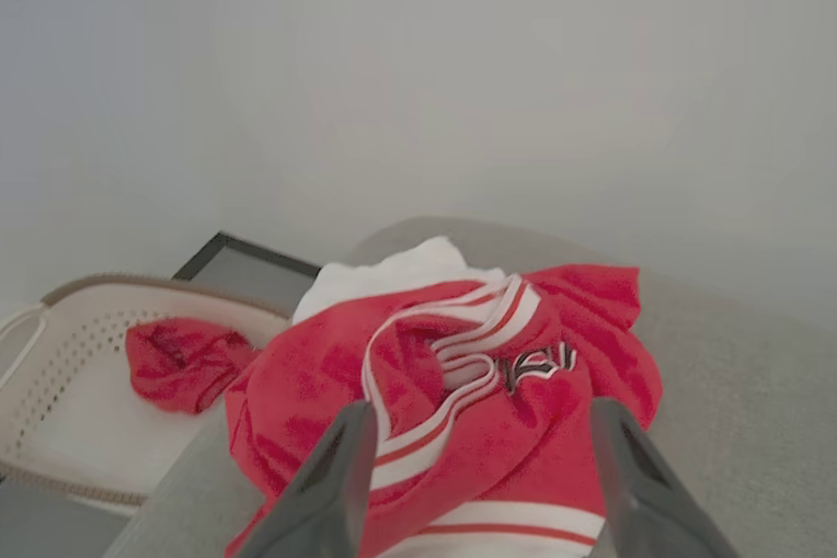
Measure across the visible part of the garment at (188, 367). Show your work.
Actual size ≈ 10.4 cm
Edge pixels: (182, 411), (195, 319)
Size in pixels = √((195 − 182)² + (411 − 319)²) = 93 px
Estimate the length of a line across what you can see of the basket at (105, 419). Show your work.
Actual size ≈ 23.6 cm
Edge pixels: (79, 500), (151, 279)
Size in pixels = √((151 − 79)² + (500 − 279)²) = 232 px
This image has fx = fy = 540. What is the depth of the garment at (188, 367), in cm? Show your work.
Distance = focal length × actual size / size in pixels = 540 × 10.4 / 93 = 60.4 cm
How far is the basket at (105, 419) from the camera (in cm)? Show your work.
Distance = focal length × actual size / size in pixels = 540 × 23.6 / 232 = 54.9 cm
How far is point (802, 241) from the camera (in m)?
0.491
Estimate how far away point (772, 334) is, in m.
0.351
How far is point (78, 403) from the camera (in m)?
0.586
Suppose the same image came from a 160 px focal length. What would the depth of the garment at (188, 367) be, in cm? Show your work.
Distance = focal length × actual size / size in pixels = 160 × 10.4 / 93 = 17.9 cm
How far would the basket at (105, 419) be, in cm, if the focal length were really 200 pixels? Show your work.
Distance = focal length × actual size / size in pixels = 200 × 23.6 / 232 = 20.3 cm
